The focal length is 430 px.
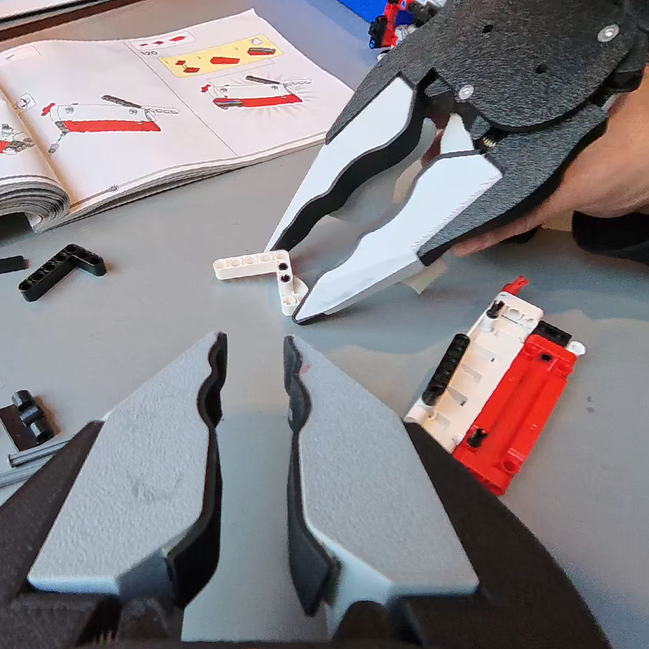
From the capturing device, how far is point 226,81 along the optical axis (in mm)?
363

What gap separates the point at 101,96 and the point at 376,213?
21.4cm

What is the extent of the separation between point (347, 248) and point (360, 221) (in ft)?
0.054

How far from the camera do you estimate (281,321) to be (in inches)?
8.74

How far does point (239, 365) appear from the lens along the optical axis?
20.0 centimetres

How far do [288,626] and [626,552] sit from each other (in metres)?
0.138

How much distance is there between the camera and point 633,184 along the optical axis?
222 mm

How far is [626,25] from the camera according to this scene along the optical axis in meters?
0.175

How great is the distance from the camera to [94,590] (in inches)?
2.11

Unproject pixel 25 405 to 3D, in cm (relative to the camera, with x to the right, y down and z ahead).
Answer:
(-12.6, 3.4, 15.9)

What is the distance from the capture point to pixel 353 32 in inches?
18.16

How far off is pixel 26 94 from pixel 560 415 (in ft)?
1.247

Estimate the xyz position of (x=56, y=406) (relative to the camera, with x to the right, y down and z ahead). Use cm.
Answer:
(-11.7, 3.6, 16.7)

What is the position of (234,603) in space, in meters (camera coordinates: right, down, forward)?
(-0.032, 0.099, 0.137)

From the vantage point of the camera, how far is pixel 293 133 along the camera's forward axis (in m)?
0.332

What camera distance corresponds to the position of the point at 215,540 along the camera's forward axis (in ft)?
0.240
